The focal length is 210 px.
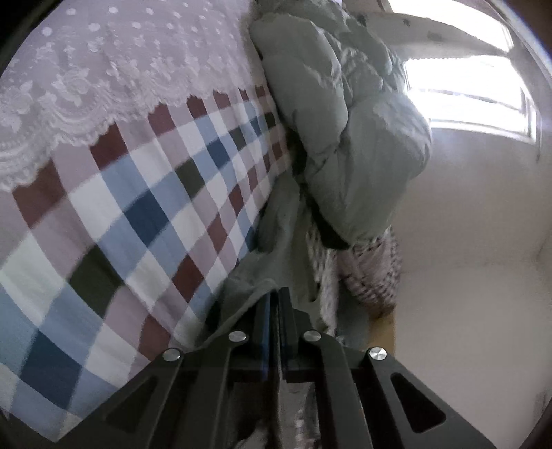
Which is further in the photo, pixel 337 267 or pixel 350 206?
pixel 337 267

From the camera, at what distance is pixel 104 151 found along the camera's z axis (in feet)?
0.245

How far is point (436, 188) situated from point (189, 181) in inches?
54.51

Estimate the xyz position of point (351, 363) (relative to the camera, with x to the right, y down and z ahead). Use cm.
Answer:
(2.9, 4.4, 6.4)

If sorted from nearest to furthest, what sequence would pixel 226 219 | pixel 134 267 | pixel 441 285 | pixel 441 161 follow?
pixel 134 267 < pixel 226 219 < pixel 441 161 < pixel 441 285

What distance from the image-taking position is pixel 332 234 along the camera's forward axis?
0.515 meters

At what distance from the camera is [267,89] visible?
0.865 feet

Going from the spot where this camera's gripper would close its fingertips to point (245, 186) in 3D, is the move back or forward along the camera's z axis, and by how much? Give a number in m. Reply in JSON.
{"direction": "forward", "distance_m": 0.079}

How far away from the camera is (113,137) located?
0.079 meters

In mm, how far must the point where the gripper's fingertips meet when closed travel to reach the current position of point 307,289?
258

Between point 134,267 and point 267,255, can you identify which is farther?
point 267,255

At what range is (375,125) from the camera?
0.306 metres

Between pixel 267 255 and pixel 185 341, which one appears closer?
pixel 185 341

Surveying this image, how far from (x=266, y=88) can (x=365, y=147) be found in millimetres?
181

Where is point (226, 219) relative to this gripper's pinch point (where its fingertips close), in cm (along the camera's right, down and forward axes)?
(-3.8, -5.2, 4.6)

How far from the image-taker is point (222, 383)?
5.1 cm

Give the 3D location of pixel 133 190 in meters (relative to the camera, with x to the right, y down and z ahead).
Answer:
(-0.073, -0.026, 0.094)

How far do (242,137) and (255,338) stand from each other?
19.9 cm

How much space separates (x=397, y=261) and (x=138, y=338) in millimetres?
1272

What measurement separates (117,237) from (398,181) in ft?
1.268

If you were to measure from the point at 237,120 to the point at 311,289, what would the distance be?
0.318 meters

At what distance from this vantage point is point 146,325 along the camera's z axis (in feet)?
0.301

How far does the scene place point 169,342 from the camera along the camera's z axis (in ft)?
0.347

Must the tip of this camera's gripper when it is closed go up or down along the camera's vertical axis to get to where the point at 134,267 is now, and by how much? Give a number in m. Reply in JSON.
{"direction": "up", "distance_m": 0.021}

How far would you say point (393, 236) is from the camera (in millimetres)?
1108

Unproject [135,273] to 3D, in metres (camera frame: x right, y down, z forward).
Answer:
(-0.069, 0.017, 0.091)

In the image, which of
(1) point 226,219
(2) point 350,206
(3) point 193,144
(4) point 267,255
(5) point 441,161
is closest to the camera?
(3) point 193,144
